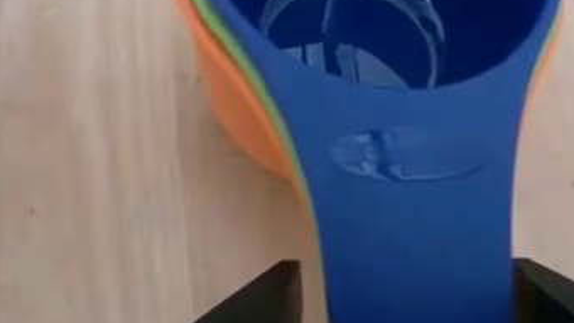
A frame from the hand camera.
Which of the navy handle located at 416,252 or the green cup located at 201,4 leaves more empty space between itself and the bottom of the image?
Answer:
the green cup
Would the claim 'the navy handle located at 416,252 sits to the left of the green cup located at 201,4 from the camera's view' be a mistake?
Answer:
yes
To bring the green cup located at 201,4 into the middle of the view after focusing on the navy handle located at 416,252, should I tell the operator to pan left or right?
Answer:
left
